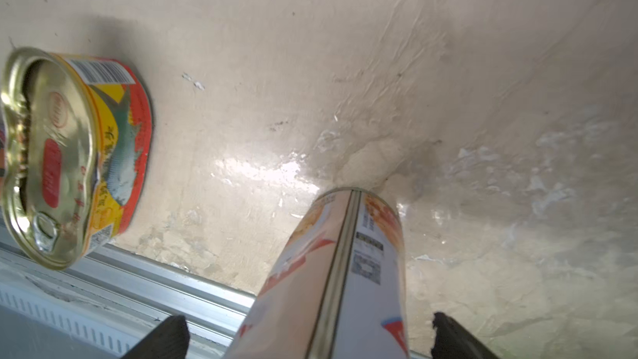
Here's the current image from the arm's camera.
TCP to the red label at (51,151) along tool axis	8.9 centimeters
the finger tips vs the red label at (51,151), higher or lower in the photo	Lower
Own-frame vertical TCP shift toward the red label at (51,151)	Up
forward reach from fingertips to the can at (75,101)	8.3 centimeters
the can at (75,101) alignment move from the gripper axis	13.0 centimeters left and 6.2 centimeters up
